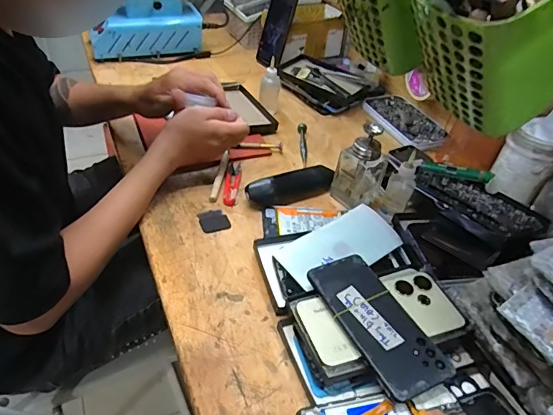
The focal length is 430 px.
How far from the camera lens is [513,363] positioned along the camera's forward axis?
1.388ft

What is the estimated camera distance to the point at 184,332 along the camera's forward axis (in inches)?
17.77

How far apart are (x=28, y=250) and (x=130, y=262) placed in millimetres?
218

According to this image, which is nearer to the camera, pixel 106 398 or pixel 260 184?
pixel 260 184

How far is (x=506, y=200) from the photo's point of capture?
622mm

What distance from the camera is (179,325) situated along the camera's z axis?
0.46 meters

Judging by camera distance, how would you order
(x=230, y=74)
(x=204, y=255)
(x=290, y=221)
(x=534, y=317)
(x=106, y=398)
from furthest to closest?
1. (x=106, y=398)
2. (x=230, y=74)
3. (x=290, y=221)
4. (x=204, y=255)
5. (x=534, y=317)

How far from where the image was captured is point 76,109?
2.304 feet

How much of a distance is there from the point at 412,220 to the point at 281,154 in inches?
9.44

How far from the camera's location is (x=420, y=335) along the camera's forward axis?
0.44 meters

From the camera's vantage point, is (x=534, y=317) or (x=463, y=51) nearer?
(x=463, y=51)

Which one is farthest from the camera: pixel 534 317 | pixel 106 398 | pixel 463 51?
pixel 106 398

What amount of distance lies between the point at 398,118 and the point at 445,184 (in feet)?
0.72

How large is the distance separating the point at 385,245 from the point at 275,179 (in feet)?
0.57

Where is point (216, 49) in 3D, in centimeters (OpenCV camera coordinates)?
(-14.4, -37.4, 100.7)

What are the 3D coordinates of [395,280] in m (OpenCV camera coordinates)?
(0.134, 0.082, 0.497)

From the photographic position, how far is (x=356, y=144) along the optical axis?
1.952 feet

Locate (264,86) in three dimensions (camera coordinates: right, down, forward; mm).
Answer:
(-23, -218, 776)

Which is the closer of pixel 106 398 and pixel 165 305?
pixel 165 305

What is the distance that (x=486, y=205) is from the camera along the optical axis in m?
0.59

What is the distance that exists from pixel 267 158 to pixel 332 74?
0.907 ft

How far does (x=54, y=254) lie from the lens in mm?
446
